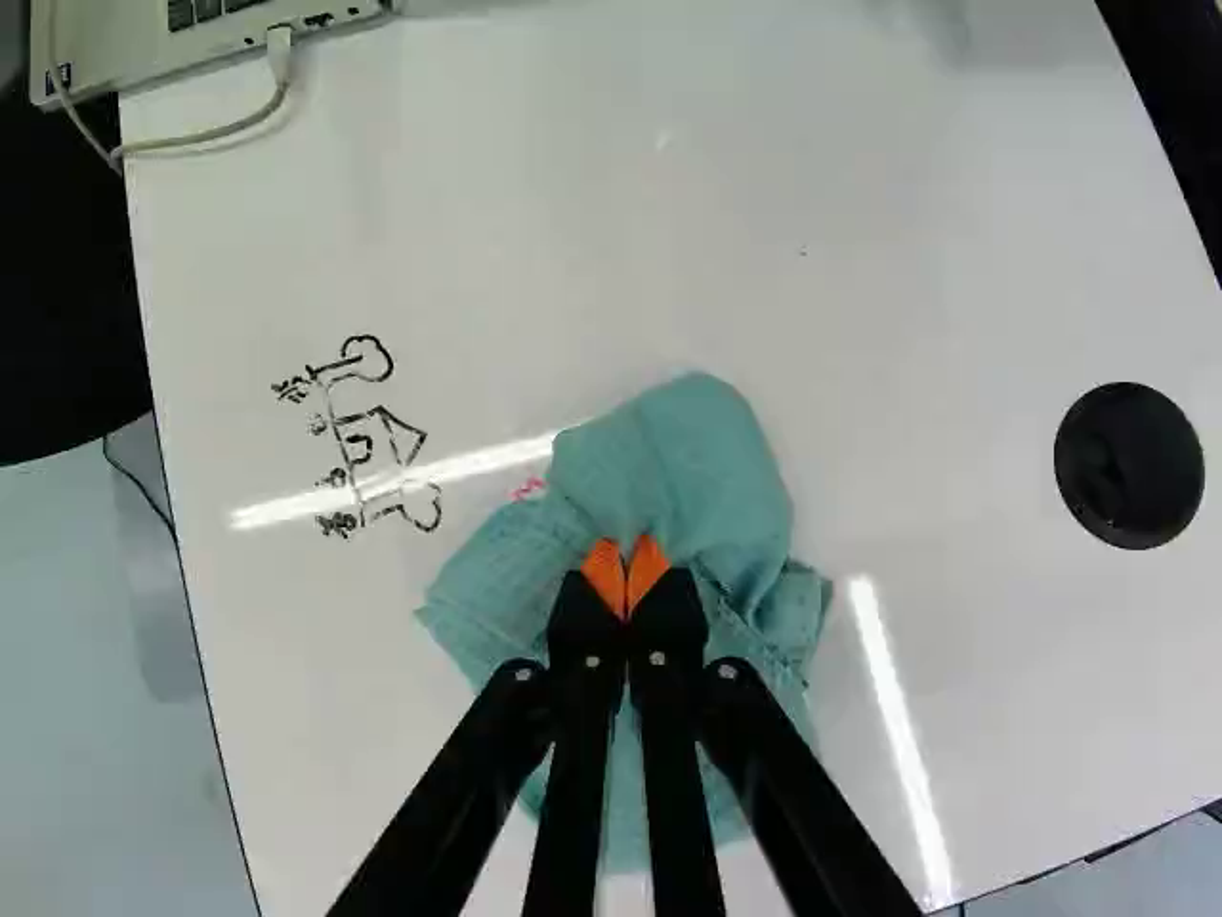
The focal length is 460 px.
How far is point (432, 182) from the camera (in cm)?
25.0
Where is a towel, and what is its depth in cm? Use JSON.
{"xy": [690, 469], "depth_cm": 20.6}
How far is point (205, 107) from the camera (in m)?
0.250
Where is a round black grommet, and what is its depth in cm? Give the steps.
Pixel: (1129, 465)
Endpoints: (1129, 383), (1129, 549)
Span in pixels = 549 − 383 = 166 px
True span ≈ 9.1 cm
Depth = focal length × true span / span in pixels = 460 × 9.1 / 166 = 25.2 cm
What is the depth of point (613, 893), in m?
0.220
